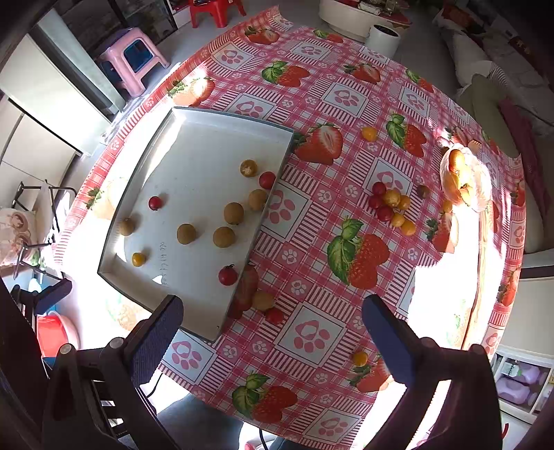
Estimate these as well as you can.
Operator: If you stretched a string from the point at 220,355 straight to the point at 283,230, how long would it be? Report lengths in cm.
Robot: roughly 19.1 cm
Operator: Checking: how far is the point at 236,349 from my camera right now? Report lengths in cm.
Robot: roughly 25.3 cm
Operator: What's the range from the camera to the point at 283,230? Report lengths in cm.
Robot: roughly 27.6 cm
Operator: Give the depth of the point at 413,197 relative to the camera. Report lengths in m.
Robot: roughly 0.279 m
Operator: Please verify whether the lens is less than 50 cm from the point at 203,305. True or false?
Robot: true
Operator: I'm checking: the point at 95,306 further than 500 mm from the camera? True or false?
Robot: false
